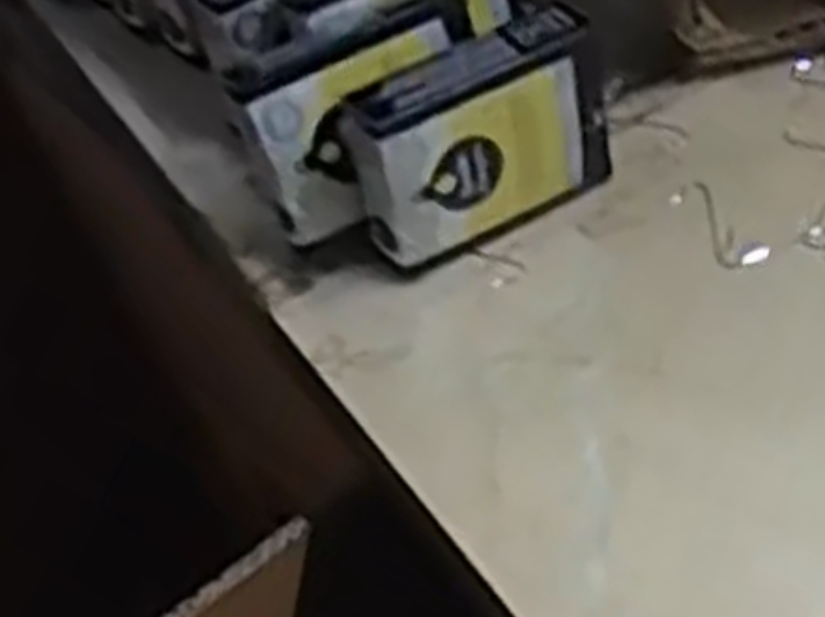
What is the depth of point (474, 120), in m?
0.411
